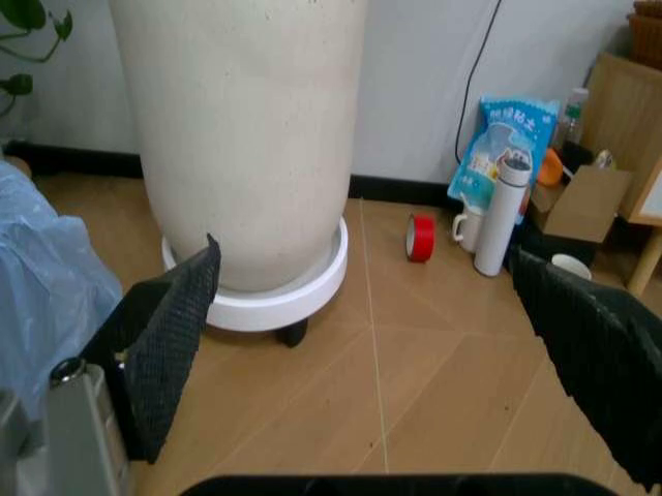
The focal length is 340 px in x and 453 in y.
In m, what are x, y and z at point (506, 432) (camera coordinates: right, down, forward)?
(0.312, 0.238, 0.577)

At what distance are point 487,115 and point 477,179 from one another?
0.147 meters

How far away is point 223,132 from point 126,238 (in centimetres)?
57.8

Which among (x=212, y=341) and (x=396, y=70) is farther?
(x=396, y=70)

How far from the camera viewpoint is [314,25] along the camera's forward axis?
1.401 ft

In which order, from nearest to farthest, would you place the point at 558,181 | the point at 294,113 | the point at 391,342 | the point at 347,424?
the point at 294,113, the point at 347,424, the point at 391,342, the point at 558,181

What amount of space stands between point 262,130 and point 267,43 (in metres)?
0.083

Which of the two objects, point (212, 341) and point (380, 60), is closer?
point (212, 341)

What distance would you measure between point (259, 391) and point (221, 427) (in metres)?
0.077

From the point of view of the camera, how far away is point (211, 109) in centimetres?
43.4

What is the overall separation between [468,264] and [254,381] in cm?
60.2

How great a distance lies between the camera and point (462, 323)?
74.1 cm

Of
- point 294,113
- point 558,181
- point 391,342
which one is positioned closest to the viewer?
point 294,113

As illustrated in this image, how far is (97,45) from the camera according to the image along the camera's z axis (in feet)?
3.021

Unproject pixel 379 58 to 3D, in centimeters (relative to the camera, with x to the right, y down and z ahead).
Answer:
(14.3, -39.9, 92.2)

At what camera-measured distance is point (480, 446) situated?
1.825 ft

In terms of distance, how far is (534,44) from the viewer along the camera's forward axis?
89.4cm

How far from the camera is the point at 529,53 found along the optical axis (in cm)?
90.4

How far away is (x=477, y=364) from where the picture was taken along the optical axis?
67.0cm

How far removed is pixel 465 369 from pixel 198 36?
0.624 m

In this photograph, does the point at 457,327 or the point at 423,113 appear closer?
the point at 457,327

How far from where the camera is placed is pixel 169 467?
49.7cm

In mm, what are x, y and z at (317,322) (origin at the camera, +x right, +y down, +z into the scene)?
(-22, 115, 711)
